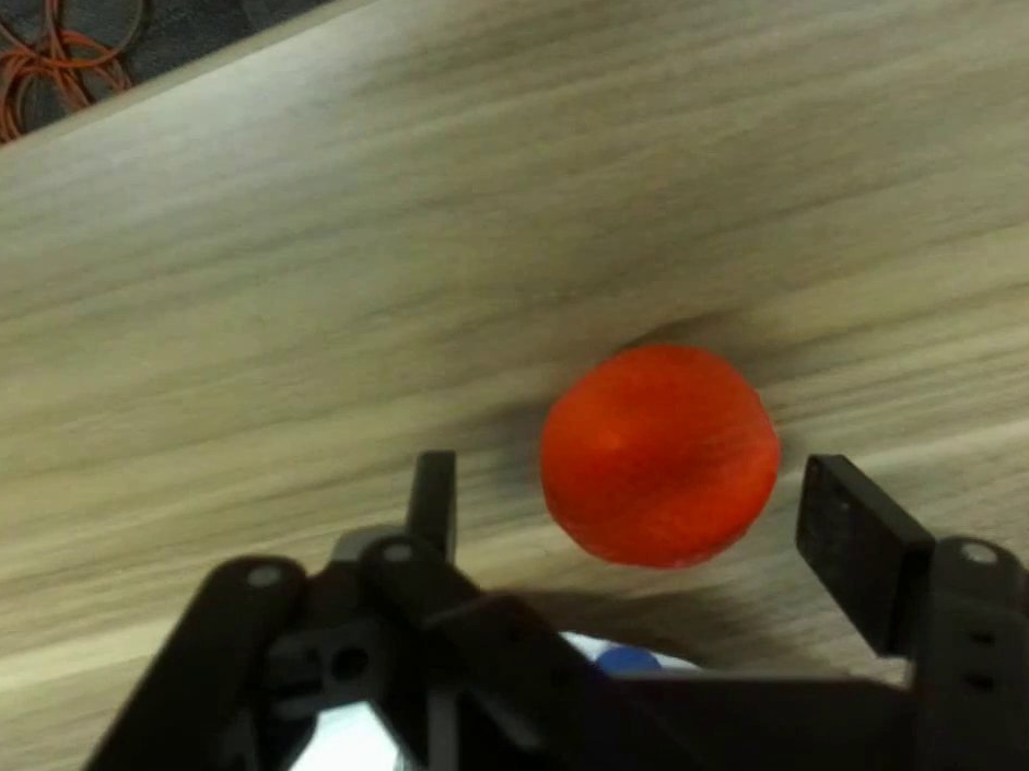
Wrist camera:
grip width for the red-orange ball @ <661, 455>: 1.7in
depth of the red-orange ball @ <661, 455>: 5.3in
